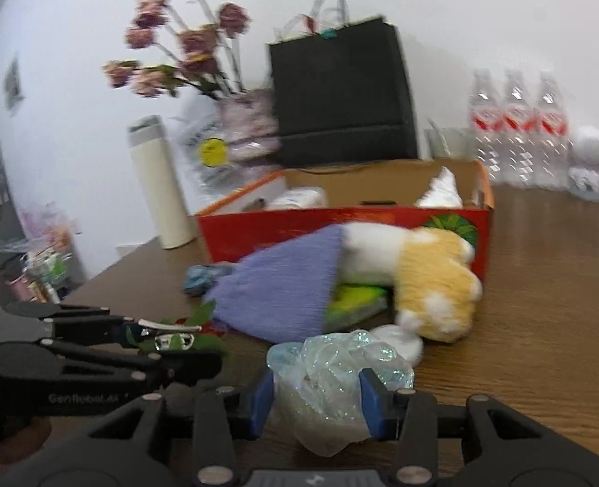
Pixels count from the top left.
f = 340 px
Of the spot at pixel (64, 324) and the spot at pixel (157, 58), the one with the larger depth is the spot at pixel (157, 58).
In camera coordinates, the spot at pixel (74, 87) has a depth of 42.0 inches.
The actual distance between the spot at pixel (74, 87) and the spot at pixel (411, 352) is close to 59.8 inches.
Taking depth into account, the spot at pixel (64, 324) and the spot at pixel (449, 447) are 9.6 inches apart.
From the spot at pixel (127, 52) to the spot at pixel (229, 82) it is 20.8 inches.
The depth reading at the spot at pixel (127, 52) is 34.4 inches.
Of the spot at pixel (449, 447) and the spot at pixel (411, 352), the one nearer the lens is the spot at pixel (449, 447).
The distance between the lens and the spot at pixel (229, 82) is 26.7 inches.
